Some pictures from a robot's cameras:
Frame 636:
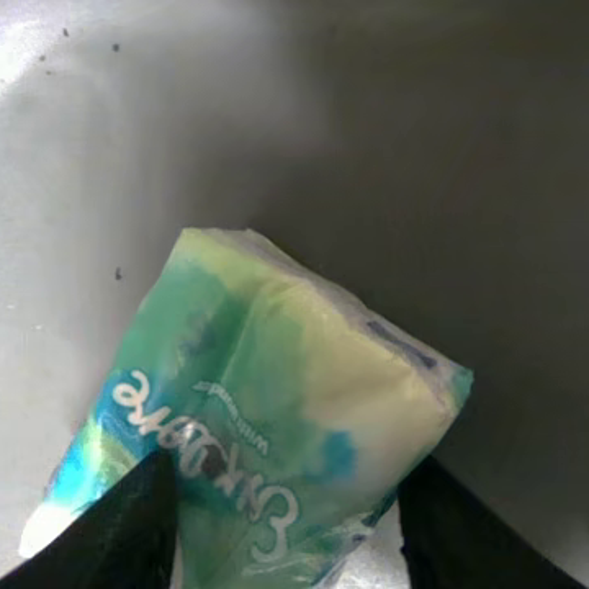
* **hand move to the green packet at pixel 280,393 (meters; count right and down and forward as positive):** [0.001, -0.027, -0.010]
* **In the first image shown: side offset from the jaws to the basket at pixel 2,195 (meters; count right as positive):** -0.062
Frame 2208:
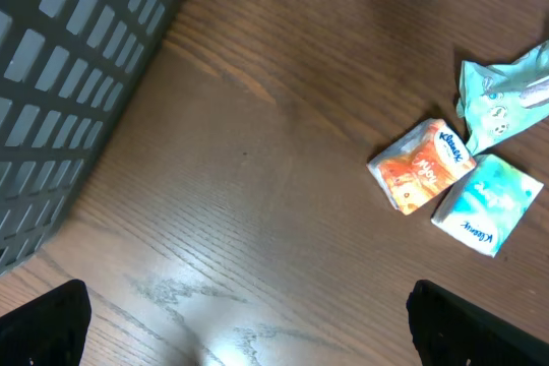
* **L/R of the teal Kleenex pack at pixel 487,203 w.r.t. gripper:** right
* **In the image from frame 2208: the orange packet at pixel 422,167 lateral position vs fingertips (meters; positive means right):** 0.147
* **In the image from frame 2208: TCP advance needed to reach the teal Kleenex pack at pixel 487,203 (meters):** 0.167
